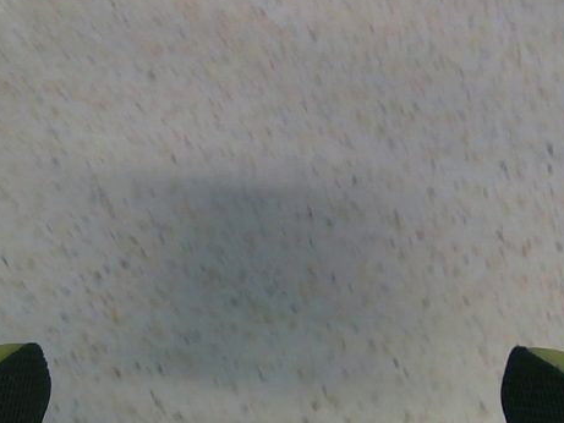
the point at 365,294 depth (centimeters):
20.7
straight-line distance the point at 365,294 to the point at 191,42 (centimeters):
17.5
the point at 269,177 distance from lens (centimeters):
23.3
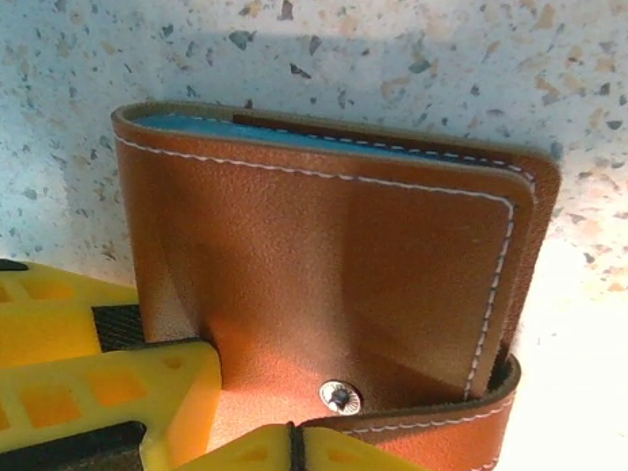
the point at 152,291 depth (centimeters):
11.0
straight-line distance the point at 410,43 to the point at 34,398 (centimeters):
8.4
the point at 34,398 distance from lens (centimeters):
8.3
